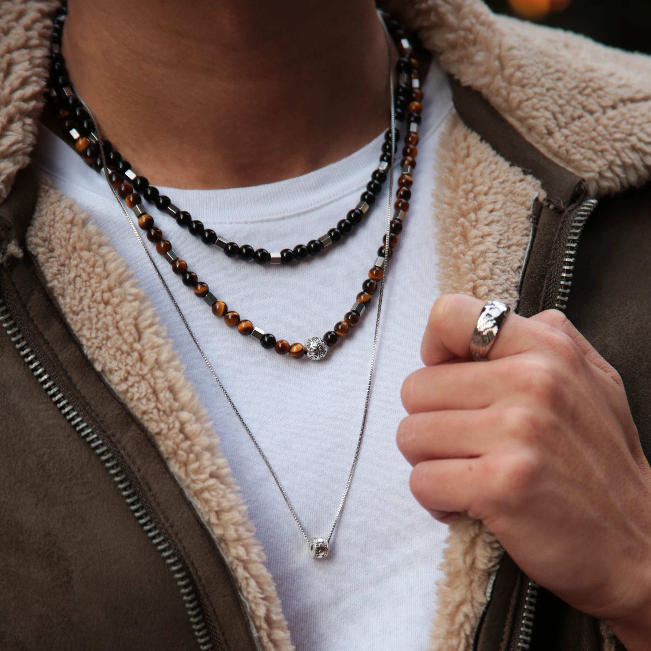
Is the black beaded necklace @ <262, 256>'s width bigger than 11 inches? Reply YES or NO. NO
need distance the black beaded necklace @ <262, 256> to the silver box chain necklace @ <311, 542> 4.4 inches
